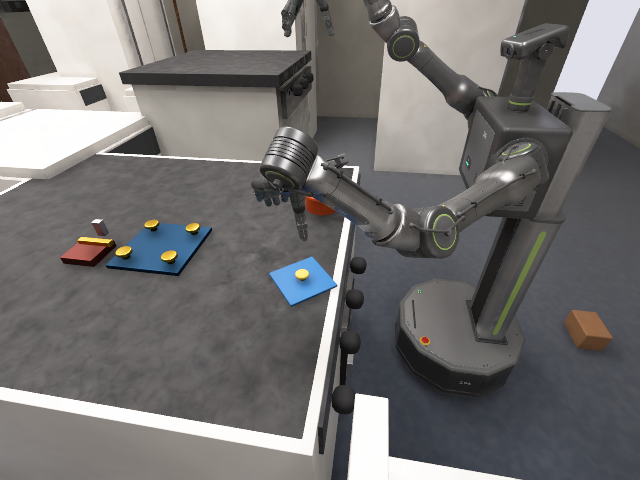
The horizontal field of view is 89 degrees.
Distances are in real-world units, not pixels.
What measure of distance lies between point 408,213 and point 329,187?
17.4 centimetres

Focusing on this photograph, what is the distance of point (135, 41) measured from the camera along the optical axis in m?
3.299

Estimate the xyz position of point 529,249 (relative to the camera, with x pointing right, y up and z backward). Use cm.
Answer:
(76.5, -3.5, -119.0)

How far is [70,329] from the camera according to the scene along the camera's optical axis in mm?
755

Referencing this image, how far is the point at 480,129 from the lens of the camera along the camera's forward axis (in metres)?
1.100

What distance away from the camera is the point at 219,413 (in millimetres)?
598

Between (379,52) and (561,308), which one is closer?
(561,308)

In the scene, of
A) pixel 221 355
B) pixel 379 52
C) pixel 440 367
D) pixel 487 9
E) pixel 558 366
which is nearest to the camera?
pixel 221 355

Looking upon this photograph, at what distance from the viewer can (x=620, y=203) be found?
2.968 metres

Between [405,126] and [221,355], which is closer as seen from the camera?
[221,355]

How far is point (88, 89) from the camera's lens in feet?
10.871

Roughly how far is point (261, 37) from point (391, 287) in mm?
2714

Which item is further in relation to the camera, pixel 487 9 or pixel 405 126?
pixel 405 126

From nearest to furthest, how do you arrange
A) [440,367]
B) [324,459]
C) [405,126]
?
[324,459] → [440,367] → [405,126]

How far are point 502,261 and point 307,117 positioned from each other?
1834 mm

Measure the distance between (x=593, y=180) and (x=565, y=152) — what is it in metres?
3.133

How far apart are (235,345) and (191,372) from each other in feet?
0.326

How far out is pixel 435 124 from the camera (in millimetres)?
3207

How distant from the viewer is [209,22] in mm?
3176

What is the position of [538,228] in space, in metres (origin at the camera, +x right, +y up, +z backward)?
(0.760, 0.040, -1.135)

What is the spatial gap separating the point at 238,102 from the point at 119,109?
2620 millimetres

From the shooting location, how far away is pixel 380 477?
329mm

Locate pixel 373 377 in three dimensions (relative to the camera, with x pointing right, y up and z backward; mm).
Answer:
(272, -700, -1659)
